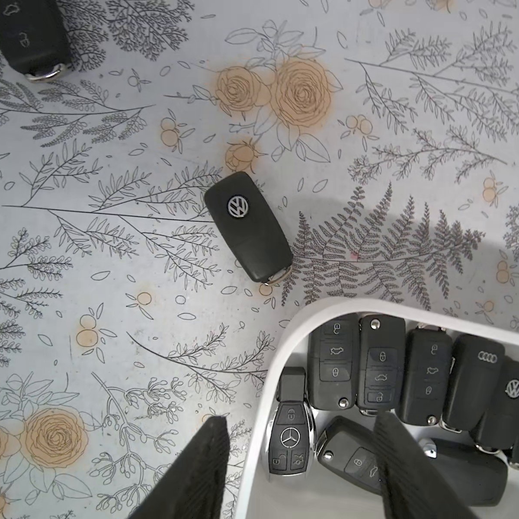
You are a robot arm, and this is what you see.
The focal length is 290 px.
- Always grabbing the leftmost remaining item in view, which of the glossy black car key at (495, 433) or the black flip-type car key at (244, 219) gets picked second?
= the glossy black car key
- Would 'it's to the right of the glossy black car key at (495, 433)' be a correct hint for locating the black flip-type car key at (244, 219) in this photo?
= no
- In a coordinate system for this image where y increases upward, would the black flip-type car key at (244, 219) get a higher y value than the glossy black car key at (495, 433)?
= yes
